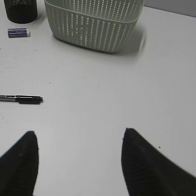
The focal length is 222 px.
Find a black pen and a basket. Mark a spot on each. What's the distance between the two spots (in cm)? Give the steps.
Black pen: pixel (4, 97), depth ≈ 40.7 cm
Basket: pixel (92, 23), depth ≈ 45.1 cm
Gap across the image ≈ 22.1 cm
Depth gap = 45.1 - 40.7 = 4.4 cm
Distance = √(gap across the image² + depth gap²) = √(22.1² + 4.4²) = 22.5 cm
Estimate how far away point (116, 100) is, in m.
0.428
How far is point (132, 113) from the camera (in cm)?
41.1
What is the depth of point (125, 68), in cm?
48.2
